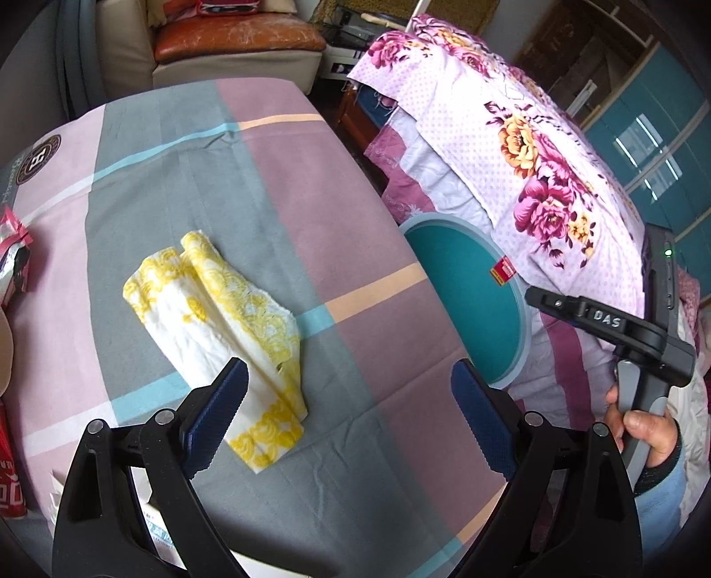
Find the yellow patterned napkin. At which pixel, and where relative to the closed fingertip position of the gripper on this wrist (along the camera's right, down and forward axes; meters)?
(222, 329), offset (-0.067, -0.013, 0.004)

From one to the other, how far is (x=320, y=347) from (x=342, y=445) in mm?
63

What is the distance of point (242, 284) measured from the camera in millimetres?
154

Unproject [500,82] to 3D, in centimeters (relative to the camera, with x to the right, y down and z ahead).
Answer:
(34.3, -46.8, 40.9)

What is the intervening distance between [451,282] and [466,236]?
97mm

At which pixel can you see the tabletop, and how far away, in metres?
[311,187], 0.215 metres

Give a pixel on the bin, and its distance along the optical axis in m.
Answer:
(467, 289), 0.425 m

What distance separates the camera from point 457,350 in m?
0.198

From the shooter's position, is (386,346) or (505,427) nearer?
(505,427)

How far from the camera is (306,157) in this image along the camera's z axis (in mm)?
229

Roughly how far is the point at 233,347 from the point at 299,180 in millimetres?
148

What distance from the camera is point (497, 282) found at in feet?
1.227

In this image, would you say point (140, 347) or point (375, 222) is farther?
point (375, 222)

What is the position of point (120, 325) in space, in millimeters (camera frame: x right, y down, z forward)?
(-145, 23, 128)

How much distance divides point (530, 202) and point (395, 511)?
1.452 feet

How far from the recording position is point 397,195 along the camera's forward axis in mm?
620

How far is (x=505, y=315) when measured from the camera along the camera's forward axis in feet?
1.181

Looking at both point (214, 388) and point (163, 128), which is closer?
point (214, 388)

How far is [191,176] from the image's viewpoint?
0.184 meters

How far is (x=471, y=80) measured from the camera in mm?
391
